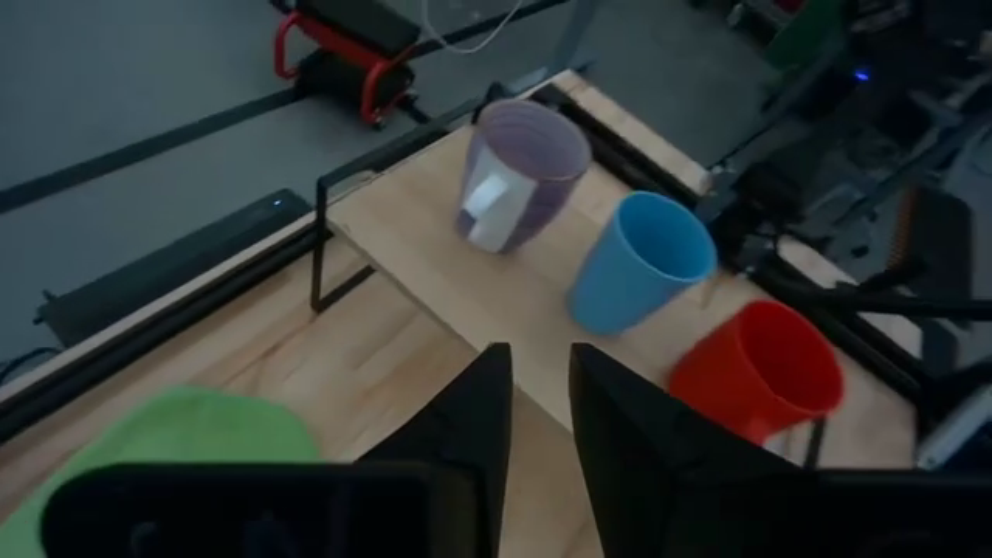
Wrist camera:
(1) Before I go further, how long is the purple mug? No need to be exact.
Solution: 5 in
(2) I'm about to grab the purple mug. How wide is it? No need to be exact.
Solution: 3 in
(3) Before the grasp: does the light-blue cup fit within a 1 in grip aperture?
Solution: no
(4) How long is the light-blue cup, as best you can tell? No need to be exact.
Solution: 5 in
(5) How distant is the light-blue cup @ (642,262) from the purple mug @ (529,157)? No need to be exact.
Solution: 4 in
